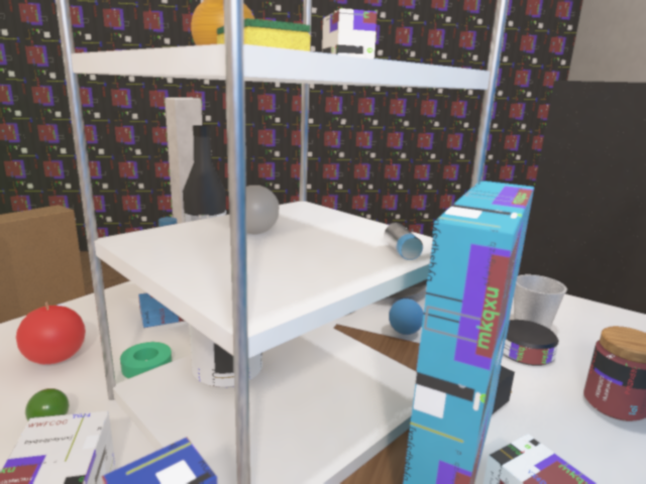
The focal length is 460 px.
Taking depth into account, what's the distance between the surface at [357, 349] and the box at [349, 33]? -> 42 cm
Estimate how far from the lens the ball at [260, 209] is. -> 51 cm
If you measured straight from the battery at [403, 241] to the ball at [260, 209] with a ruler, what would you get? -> 16 cm
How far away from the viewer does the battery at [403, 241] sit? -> 47 cm
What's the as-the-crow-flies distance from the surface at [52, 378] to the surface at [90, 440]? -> 24 cm
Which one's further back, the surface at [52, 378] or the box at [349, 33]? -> The surface at [52, 378]
